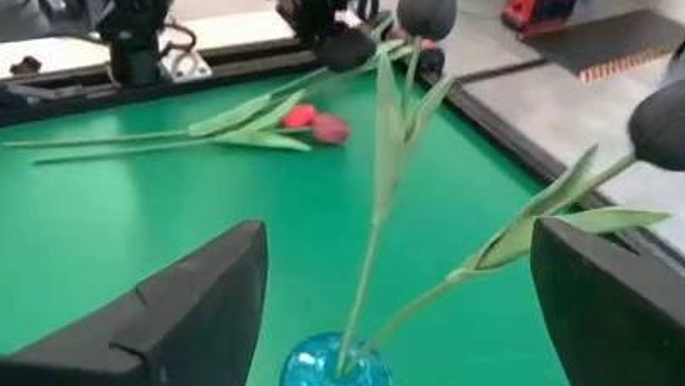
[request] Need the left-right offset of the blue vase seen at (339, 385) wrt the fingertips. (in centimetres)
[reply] left 1.9
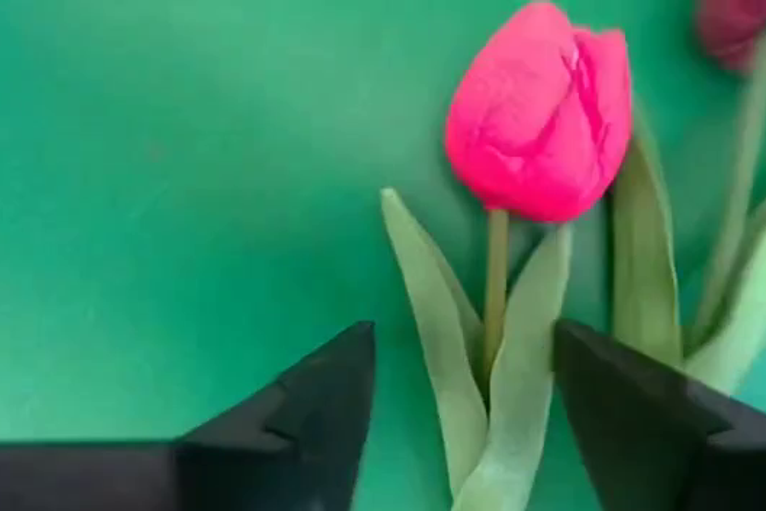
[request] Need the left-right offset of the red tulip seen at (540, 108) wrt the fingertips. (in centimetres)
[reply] right 1.2
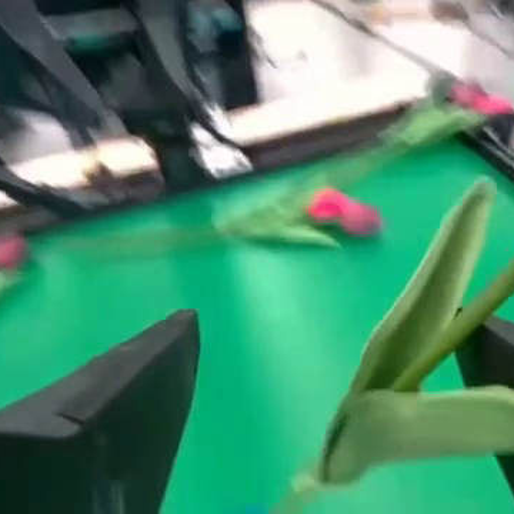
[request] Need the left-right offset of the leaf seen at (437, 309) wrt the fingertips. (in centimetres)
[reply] right 2.2
